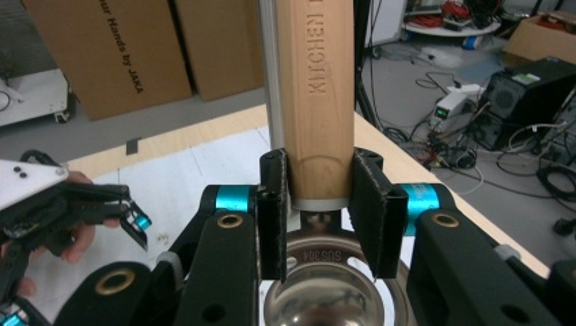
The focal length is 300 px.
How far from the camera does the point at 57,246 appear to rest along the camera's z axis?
0.304 meters

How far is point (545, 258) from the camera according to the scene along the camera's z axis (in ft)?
3.474

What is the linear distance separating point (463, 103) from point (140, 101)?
6.101 feet

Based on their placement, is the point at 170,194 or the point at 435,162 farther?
the point at 435,162

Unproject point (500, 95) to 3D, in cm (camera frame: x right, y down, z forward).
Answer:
(96.9, -30.4, 133.2)

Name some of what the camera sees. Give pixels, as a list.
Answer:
- bowl (332, 292)

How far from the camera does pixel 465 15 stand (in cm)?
237.4

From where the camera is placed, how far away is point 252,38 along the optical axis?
1.794 m

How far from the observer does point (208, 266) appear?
54 millimetres

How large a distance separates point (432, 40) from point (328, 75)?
3.007 meters

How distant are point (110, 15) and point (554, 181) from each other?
224.9 centimetres

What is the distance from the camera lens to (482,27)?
7.911 ft

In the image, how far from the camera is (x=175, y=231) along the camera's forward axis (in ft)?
1.318

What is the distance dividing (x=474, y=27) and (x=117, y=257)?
2.936 meters

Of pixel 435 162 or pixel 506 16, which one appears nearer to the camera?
pixel 435 162

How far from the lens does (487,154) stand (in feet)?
4.833

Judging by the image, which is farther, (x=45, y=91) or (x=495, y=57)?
(x=495, y=57)

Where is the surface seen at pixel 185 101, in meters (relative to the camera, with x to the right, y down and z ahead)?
(-0.660, -0.398, 1.907)
